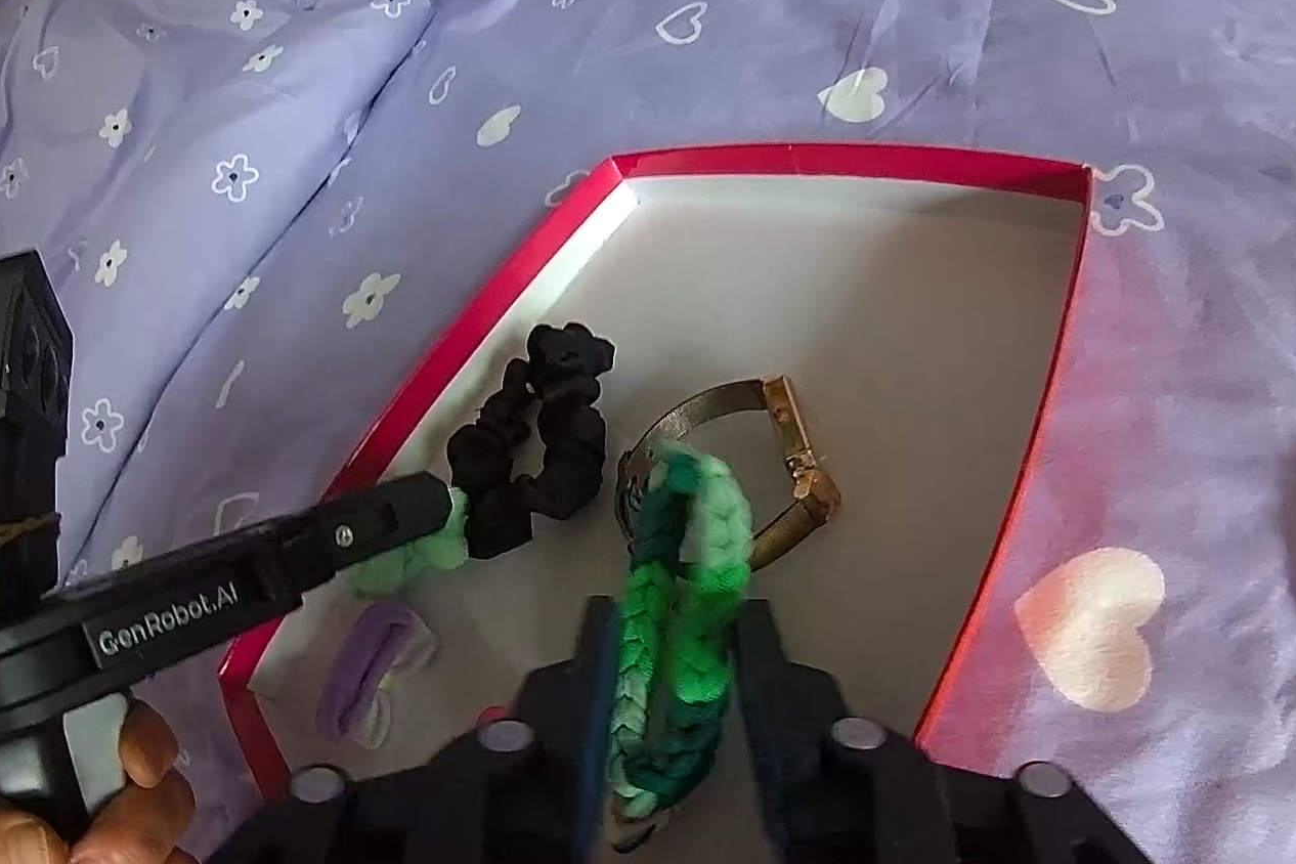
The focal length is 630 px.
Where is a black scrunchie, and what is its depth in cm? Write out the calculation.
Location: (563, 366)
Endpoints: (467, 540), (614, 348)
Apparent size = sqrt((614 - 467)^2 + (540 - 348)^2) = 242 px
Physical size: about 8.0 cm
Depth = focal length * physical size / apparent size = 630 * 8.0 / 242 = 20.8 cm
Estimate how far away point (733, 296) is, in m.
0.222
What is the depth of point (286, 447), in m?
0.298
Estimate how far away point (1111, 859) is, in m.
0.048
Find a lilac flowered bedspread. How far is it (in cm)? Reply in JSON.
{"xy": [268, 108], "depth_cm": 43.6}
